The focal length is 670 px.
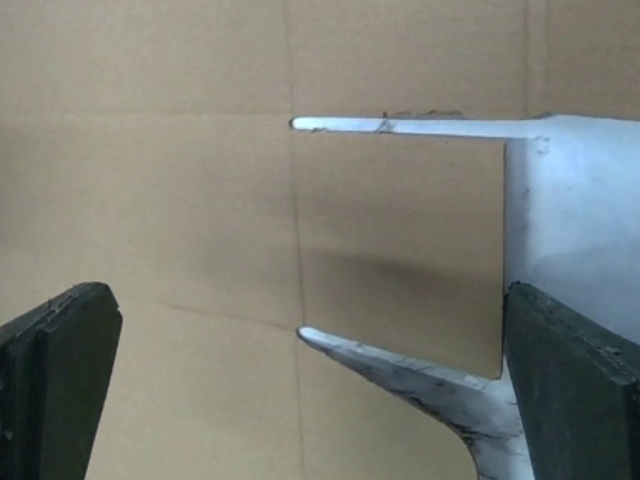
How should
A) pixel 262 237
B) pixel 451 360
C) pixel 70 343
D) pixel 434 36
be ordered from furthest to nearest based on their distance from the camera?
pixel 262 237 → pixel 451 360 → pixel 434 36 → pixel 70 343

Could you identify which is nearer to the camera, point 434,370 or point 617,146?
point 617,146

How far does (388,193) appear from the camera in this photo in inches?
6.40

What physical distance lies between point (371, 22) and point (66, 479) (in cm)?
11.4

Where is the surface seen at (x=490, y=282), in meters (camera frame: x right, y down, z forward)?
(0.039, 0.010, 0.155)

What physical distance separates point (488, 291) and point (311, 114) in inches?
2.41

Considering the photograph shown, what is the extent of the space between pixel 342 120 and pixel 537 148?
0.048 metres

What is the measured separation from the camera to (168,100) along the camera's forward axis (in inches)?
7.57

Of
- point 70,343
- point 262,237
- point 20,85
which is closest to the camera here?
point 70,343

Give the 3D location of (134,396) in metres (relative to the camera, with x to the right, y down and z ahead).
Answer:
(-0.066, 0.055, 0.240)

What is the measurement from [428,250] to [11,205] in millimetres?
166

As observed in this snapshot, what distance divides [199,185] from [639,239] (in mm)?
118

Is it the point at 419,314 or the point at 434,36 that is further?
the point at 419,314

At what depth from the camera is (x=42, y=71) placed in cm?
21.8

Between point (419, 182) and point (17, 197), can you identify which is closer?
point (419, 182)

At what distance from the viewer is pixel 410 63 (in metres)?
0.150

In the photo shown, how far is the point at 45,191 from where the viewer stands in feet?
0.770

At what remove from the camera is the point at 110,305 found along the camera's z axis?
0.474 feet

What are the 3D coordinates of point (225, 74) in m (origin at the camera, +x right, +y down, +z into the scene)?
(-0.025, -0.045, 0.179)

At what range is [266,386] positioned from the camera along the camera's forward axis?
0.203m

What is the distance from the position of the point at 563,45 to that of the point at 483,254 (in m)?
0.049

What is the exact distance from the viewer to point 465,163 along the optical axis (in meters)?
0.150

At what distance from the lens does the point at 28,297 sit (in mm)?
259
